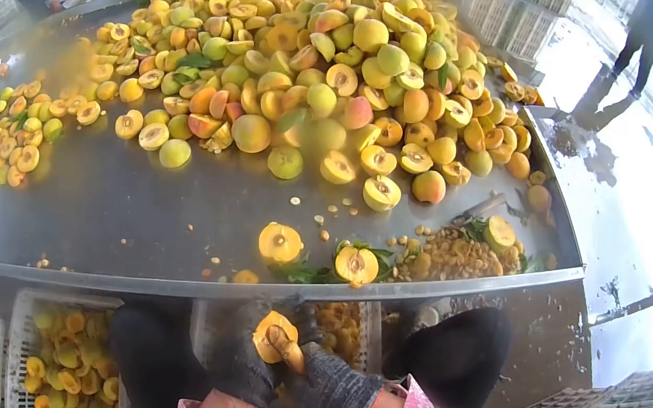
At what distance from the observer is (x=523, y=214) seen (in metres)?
0.576

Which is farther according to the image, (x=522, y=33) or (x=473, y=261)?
(x=522, y=33)

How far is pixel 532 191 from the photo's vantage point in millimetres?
594

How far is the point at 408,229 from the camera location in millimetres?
531

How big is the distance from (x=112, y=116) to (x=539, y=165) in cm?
99.4

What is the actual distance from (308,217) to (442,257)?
222mm

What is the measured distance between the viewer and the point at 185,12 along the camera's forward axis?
2.222ft

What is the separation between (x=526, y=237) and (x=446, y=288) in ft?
0.888

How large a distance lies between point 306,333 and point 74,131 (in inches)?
27.65

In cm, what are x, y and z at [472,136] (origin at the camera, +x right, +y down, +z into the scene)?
(28.3, -13.1, 56.6)

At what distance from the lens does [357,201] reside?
1.797 feet

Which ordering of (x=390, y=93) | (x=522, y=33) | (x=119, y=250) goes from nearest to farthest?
(x=119, y=250), (x=390, y=93), (x=522, y=33)

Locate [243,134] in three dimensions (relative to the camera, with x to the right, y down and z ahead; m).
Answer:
(-0.135, -0.117, 0.515)

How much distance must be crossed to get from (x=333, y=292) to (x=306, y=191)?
193 millimetres

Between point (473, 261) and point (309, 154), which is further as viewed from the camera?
point (309, 154)

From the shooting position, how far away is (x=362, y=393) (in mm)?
285

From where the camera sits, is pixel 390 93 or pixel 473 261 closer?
pixel 473 261

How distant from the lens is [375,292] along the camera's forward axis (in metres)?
0.415

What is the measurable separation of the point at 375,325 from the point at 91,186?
0.619m

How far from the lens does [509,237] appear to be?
48.4 cm

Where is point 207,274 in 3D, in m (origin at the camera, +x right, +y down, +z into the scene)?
(-0.177, 0.105, 0.451)

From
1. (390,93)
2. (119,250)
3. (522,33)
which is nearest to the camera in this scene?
(119,250)

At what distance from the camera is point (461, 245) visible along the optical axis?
48.1 cm
